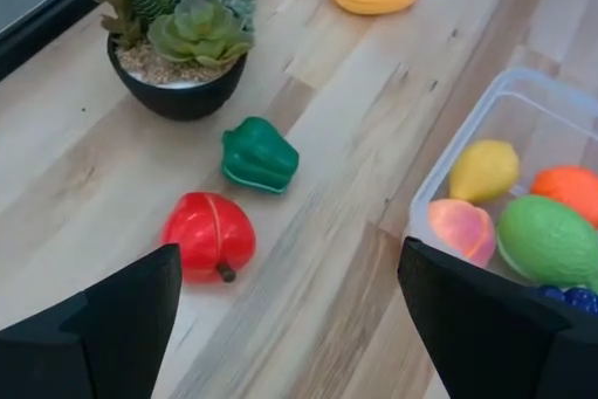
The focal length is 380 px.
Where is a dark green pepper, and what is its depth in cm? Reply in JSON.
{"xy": [259, 155], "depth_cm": 26.0}
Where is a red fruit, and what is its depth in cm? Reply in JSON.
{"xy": [211, 232], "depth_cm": 22.3}
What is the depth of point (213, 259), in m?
0.221
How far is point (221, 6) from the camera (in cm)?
26.4
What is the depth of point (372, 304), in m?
0.260
